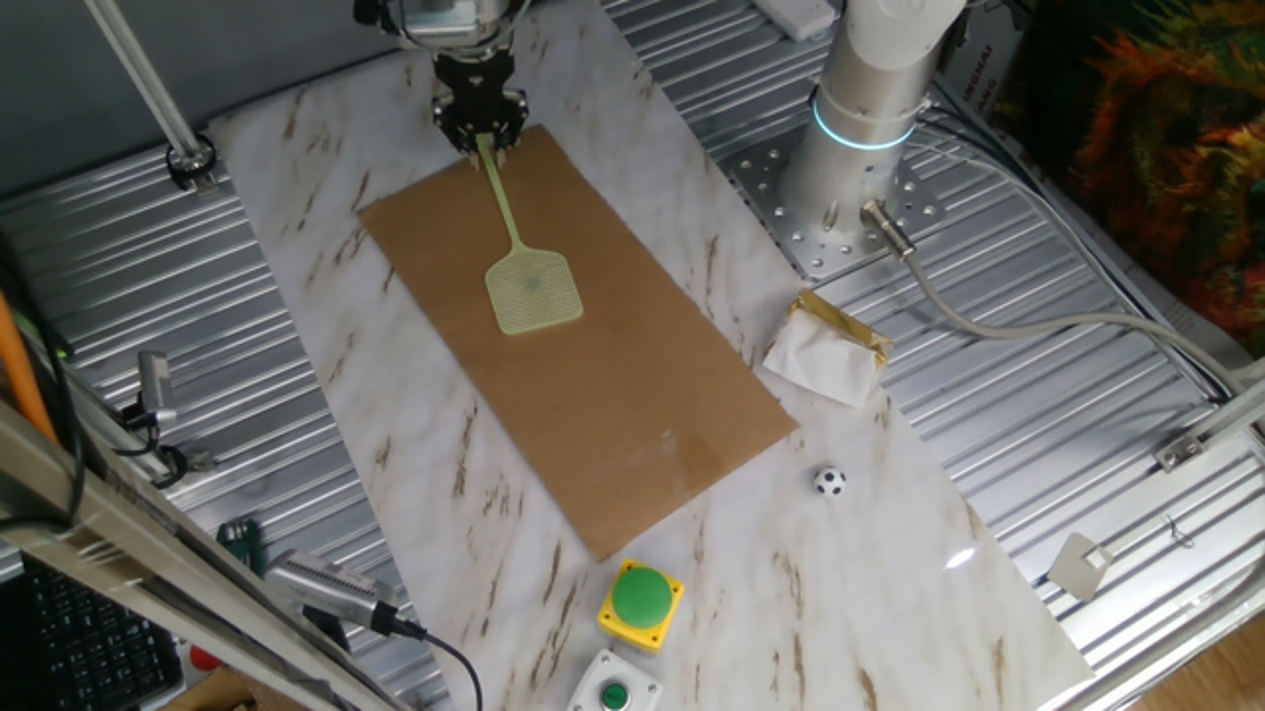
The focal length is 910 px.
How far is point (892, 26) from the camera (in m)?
0.927
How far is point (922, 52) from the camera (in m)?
0.956
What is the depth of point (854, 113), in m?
1.046
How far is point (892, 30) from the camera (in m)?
0.931
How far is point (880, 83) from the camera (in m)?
0.998
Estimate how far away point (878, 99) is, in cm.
101.8
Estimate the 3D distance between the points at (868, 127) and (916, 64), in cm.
10.1
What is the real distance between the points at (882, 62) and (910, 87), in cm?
5.6
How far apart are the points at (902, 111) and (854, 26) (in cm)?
13.4
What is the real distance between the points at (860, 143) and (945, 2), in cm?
21.9
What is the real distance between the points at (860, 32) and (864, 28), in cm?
0.8
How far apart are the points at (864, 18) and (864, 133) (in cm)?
16.1
